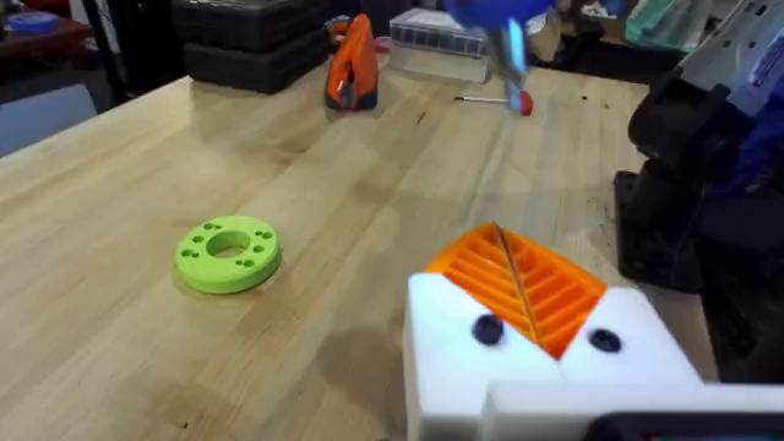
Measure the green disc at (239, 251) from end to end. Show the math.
Actual span ≈ 8.6 cm
Edges: (176, 267), (278, 242)
Span in the image = √((278 − 176)² + (267 − 242)²) = 105 px
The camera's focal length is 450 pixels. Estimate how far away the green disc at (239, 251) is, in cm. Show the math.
Depth = focal length × actual span / span in the image = 450 × 8.6 / 105 = 36.9 cm
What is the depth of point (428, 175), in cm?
55.0
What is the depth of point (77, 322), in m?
0.348
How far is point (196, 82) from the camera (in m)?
0.750
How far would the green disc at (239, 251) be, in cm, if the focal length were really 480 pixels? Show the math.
Depth = focal length × actual span / span in the image = 480 × 8.6 / 105 = 39.3 cm
